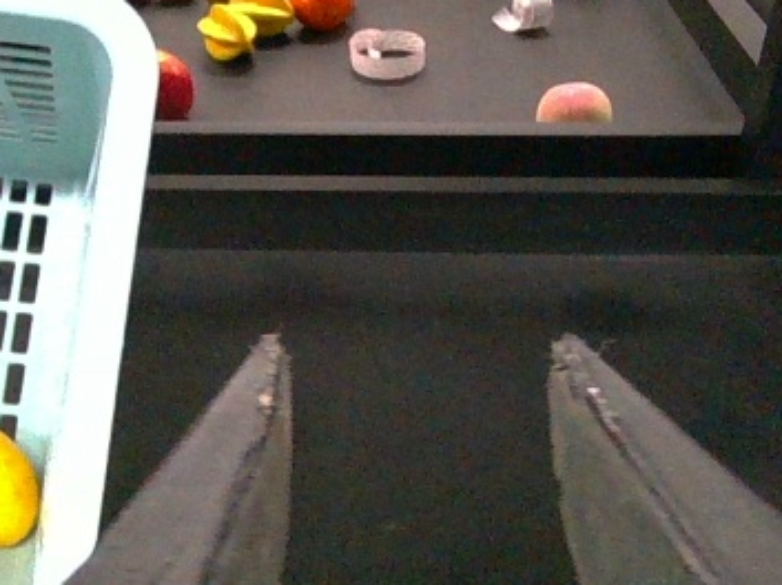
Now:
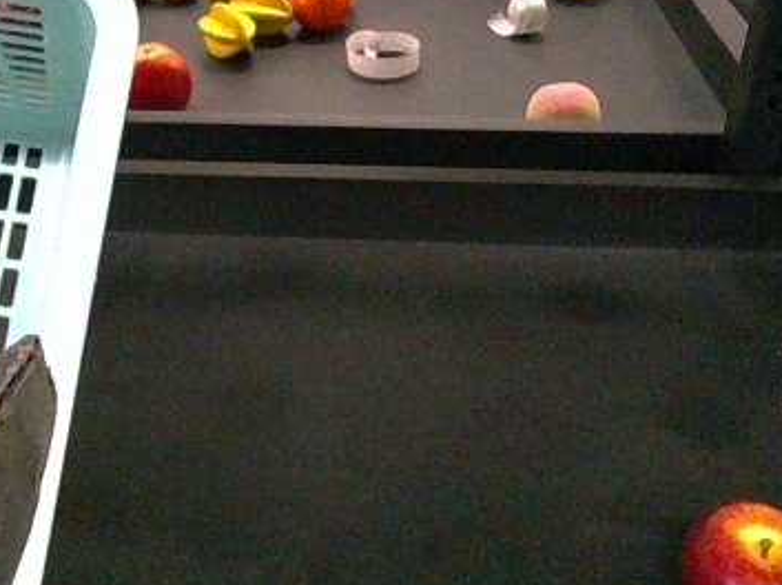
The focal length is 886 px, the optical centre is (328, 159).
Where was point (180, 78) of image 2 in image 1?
[181, 85]
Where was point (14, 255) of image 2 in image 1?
[27, 299]
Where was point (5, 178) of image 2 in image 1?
[14, 217]
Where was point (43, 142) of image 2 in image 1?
[53, 178]
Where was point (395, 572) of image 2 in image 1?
out of view
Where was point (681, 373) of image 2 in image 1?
[706, 387]
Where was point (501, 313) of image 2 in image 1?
[520, 327]
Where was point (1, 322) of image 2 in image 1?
[16, 370]
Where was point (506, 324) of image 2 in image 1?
[525, 339]
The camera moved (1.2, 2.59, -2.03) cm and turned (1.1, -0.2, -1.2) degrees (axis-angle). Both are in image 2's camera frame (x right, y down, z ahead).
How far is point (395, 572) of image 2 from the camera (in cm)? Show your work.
In image 1: out of view, so can't triangulate
Estimated depth ≈ 55.1 cm
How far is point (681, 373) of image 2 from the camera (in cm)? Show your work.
In image 1: (706, 387)
Lens distortion: small
Without the rotation = (706, 387) rotated by (-1.1, 0.2, 1.2) degrees = (707, 414)
Disparity in y = 414 - 373 = 41 px
Pixels from centre = 414 - 159 = 255 px
Depth = (focal length · move down - pixels from centre · move ahead) / disparity = (886 · 2.59 - 255 · (-2.03)) / 41 = (2294.74 - (-517.65)) / 41 = 2812.39 / 41 = 68.6 cm
